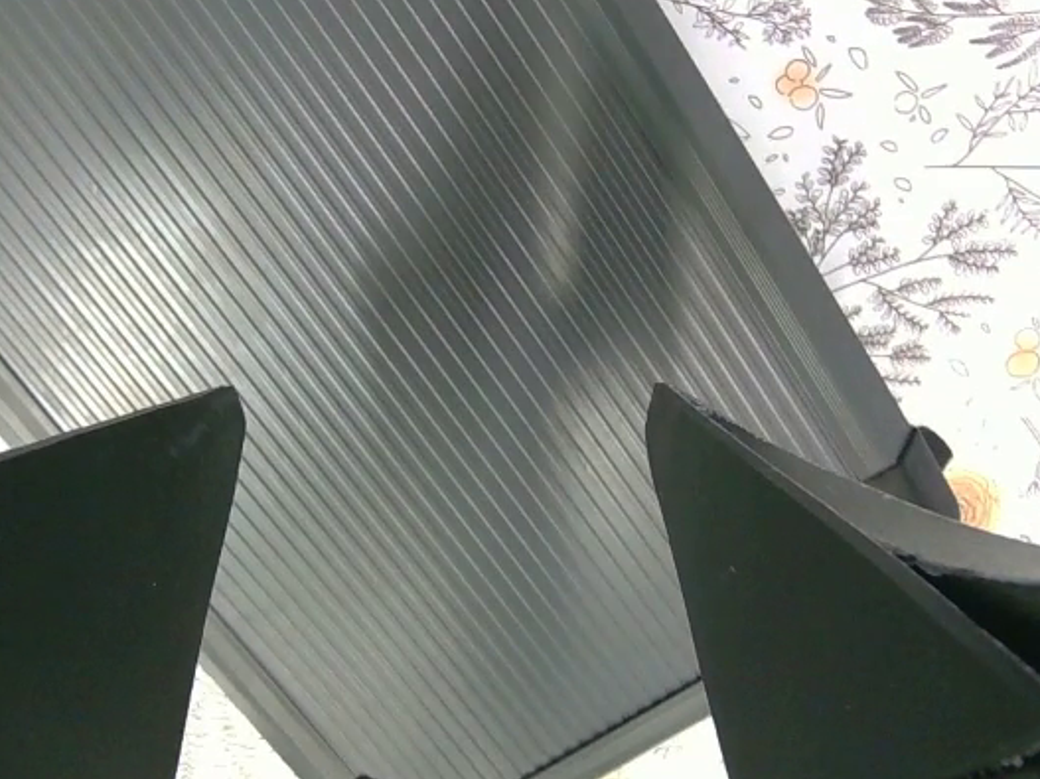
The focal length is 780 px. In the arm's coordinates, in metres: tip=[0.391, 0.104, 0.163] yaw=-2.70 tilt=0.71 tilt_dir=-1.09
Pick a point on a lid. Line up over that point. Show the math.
Lid: at (377, 235)
Going straight down, the gripper lands at: (449, 350)
Gap right in the image: about -0.017 m
Gap up in the image: about 0.029 m
Image right, in the arm's axes = (cos(yaw), sin(yaw)) = (cos(-2.70), sin(-2.70)) = (-0.904, -0.427)
Image up, in the arm's axes = (-sin(yaw), cos(yaw)) = (0.427, -0.904)
Move = gap right * image right + gap up * image up = -0.017 * (-0.904, -0.427) + 0.029 * (0.427, -0.904) = (0.028, -0.019) m
New position = tip + move = (0.391, 0.104) + (0.028, -0.019) = (0.419, 0.085) m
Distance to move = sqrt(0.028^2 + (-0.019)^2) = 0.034 m
Lined up to begin with (within 0.02 m)? 0.034 >= 0.02, so no
